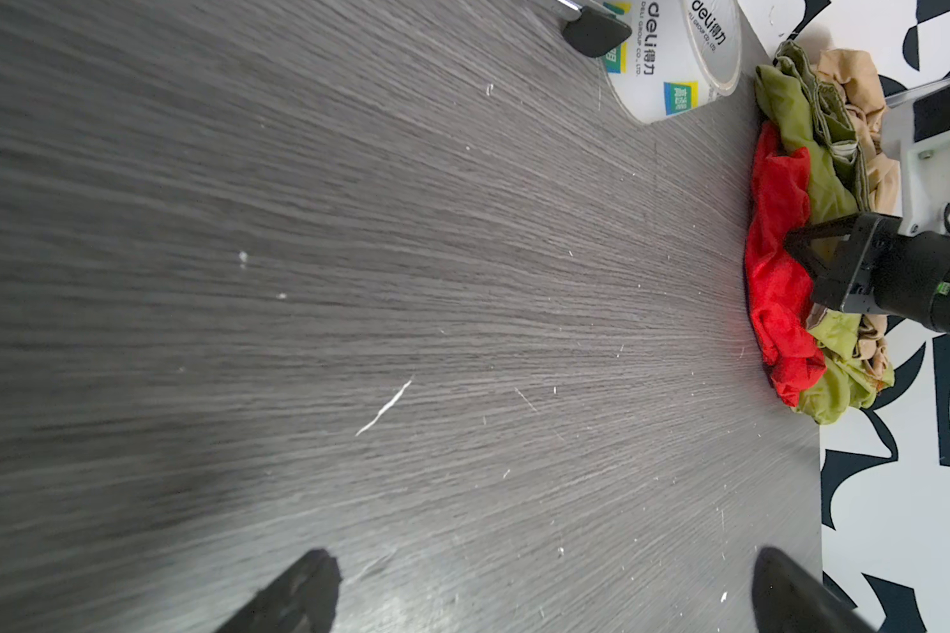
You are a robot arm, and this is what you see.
How far ahead, along the approach direction, is the red cloth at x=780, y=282 from the gripper fingers? Measure in mm. Just the number.
303
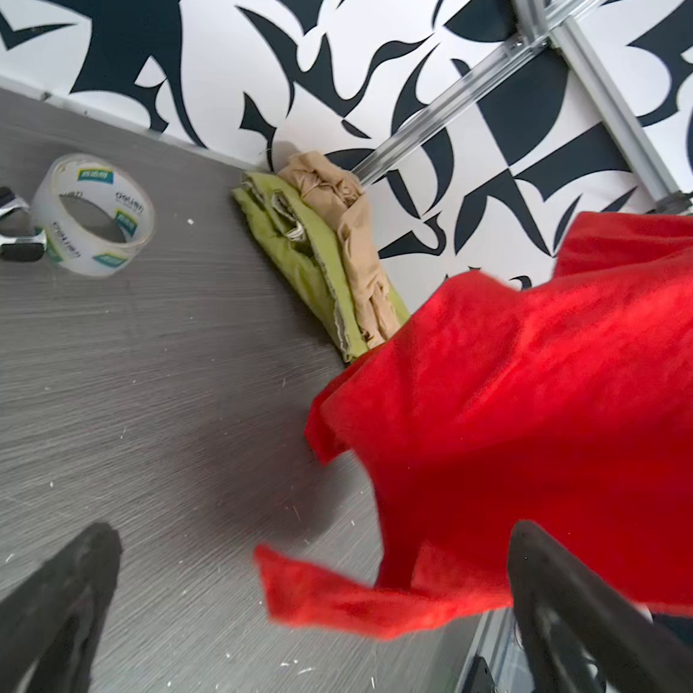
How far ahead, along the approach direction, is the tape roll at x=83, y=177 from the gripper fingers? Measure in mm. Just the number.
315
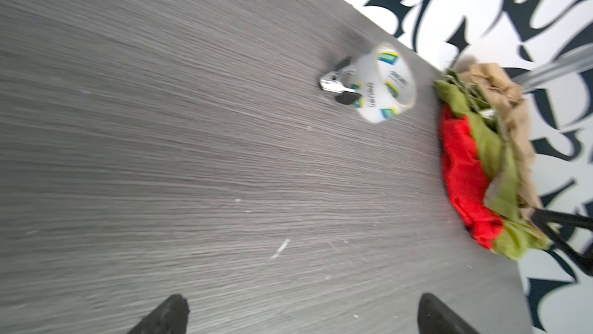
How far ahead, along the approach direction, is the tape roll from the gripper fingers? Measure in mm. Just the number.
250
